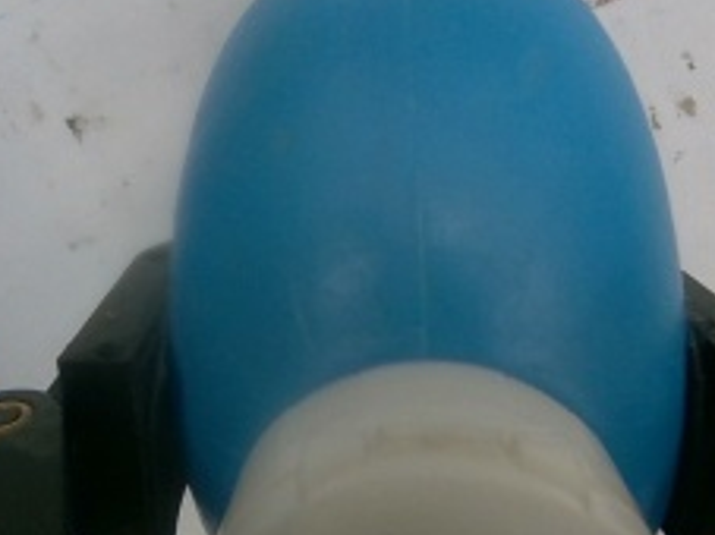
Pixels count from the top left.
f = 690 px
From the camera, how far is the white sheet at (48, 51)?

21.3 cm.

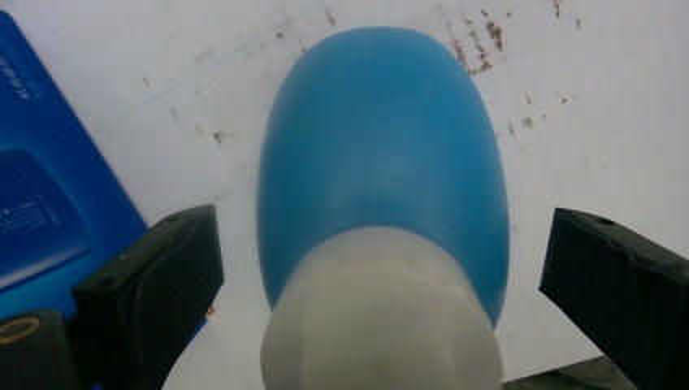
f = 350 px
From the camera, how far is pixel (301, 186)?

6.3 cm.

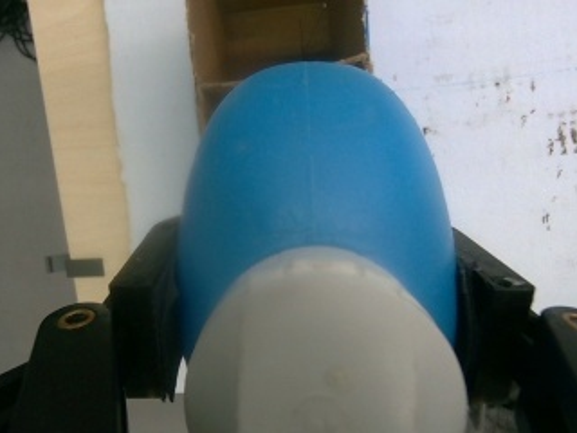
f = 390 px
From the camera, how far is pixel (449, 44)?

37.3 cm.

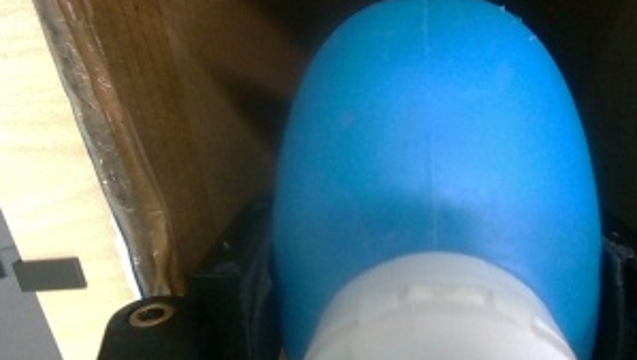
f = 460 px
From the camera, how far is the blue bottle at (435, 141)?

6.7 cm.

